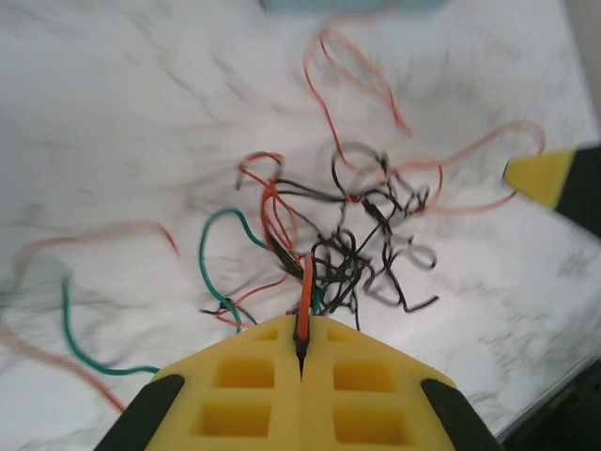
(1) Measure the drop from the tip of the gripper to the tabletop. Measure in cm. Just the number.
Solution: 14.6
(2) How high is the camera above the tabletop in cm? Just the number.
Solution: 23.3
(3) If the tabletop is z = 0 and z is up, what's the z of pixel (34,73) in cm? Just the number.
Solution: 0.0
